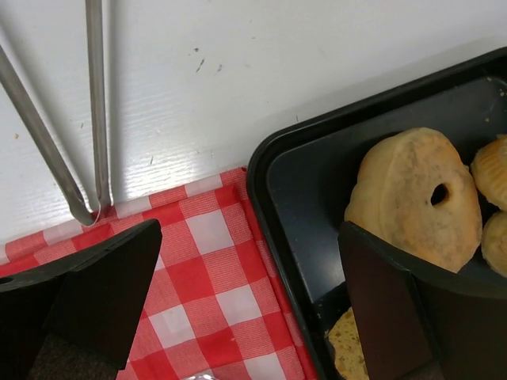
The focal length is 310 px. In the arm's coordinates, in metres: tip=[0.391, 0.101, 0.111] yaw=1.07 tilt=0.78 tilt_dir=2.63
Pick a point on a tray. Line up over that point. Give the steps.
Tray: at (274, 214)
Spot straight below the gripper: (251, 204)
Offset right in the picture ≈ 0.017 m
Offset up in the picture ≈ -0.010 m
Picture right, in the arm's axes = (cos(yaw), sin(yaw)) = (cos(1.07), sin(1.07)) = (0.480, 0.877)
Picture up, in the arm's axes = (-sin(yaw), cos(yaw)) = (-0.877, 0.480)
Move = offset right × picture right + offset up × picture up = 0.017 × (0.480, 0.877) + (-0.010) × (-0.877, 0.480) = (0.017, 0.010) m
Target = tip + move = (0.391, 0.101) + (0.017, 0.010) = (0.408, 0.111) m
Distance to move = √(0.017² + 0.010²) = 0.01972 m
Lined up already (within 0.02 m)? 0.01972 < 0.02, so yes
